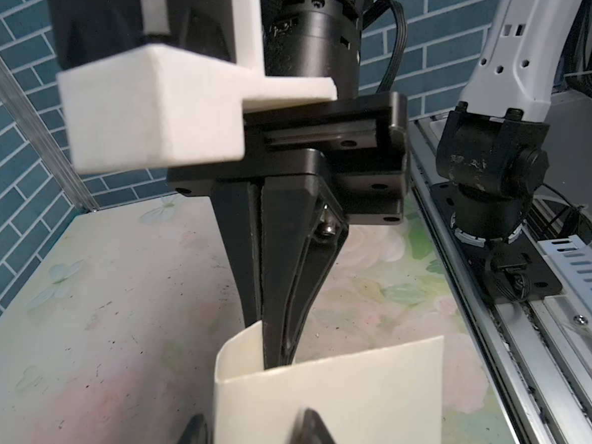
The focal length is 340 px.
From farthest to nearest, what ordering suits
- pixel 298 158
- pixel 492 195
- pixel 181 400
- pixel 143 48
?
1. pixel 492 195
2. pixel 181 400
3. pixel 298 158
4. pixel 143 48

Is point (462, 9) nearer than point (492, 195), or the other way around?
point (492, 195)

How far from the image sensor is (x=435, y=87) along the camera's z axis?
26.28 inches

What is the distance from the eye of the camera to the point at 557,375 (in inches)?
12.85

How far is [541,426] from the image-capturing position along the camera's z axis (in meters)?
0.299

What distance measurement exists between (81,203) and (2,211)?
0.626 feet

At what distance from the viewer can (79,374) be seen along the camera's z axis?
0.410 metres

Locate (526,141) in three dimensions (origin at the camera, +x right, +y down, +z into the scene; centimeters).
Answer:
(20.7, -6.8, 34.4)

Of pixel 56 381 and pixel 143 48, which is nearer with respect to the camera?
pixel 143 48

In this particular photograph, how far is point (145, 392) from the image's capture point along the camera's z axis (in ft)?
1.229

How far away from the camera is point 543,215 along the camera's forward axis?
46.7 cm

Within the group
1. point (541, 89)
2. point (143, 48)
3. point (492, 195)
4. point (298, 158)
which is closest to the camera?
point (143, 48)

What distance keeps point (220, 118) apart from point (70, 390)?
1.560 ft

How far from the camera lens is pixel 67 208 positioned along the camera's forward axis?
0.739 meters

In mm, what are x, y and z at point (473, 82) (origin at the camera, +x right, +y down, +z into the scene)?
(169, -127, 360)

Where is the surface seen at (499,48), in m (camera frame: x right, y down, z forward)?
(0.181, -0.147, 0.340)

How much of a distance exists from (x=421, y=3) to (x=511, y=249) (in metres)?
0.397

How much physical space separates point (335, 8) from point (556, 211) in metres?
0.434

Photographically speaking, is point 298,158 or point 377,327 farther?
point 377,327

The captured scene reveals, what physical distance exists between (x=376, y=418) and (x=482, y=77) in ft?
1.113

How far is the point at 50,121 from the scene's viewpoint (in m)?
0.667

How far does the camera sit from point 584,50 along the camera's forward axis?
0.620 meters

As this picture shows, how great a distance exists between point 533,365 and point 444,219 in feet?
0.623
